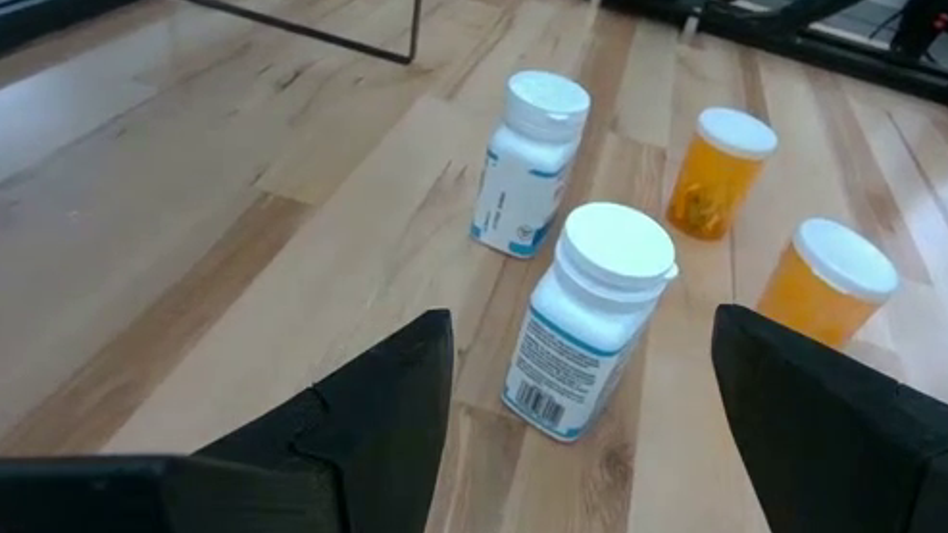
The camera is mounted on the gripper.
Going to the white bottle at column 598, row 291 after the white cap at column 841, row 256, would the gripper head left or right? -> Left.
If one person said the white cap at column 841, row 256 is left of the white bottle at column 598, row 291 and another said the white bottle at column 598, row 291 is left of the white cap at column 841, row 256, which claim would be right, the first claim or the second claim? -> The second claim.
